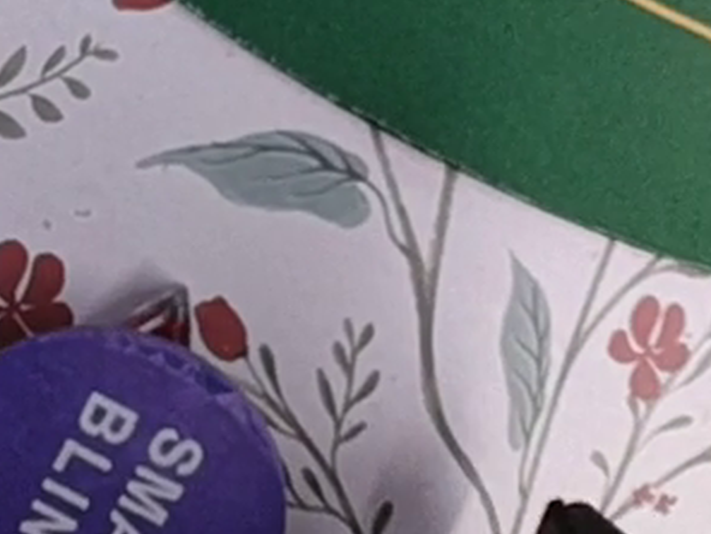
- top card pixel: not in the image
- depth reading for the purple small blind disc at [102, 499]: 9.5 centimetres
